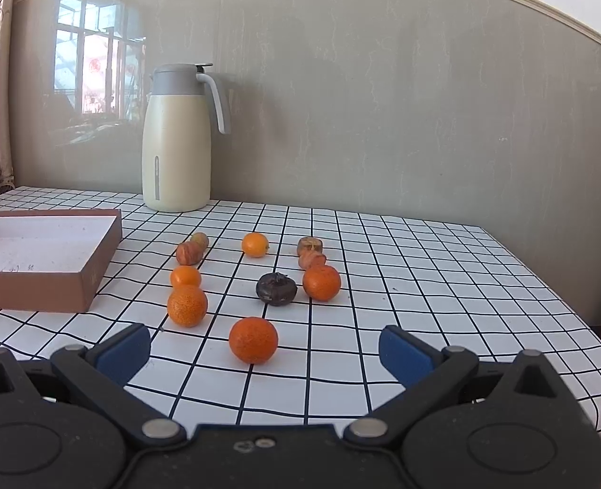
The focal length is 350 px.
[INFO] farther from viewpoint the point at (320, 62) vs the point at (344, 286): The point at (320, 62)
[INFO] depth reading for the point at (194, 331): 30.9 centimeters
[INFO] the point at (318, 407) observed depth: 24.1 centimeters
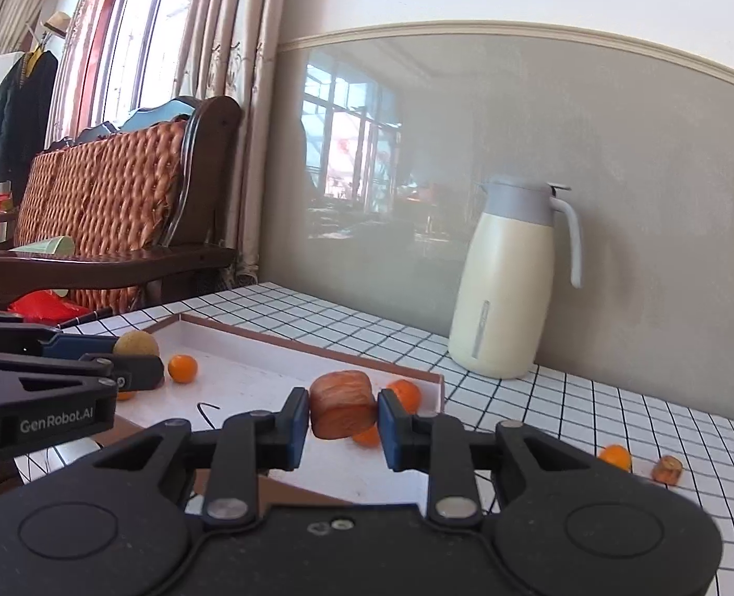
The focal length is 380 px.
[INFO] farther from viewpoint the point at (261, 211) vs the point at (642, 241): The point at (261, 211)
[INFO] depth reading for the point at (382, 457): 32.0 centimeters
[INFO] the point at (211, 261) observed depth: 74.8 centimeters
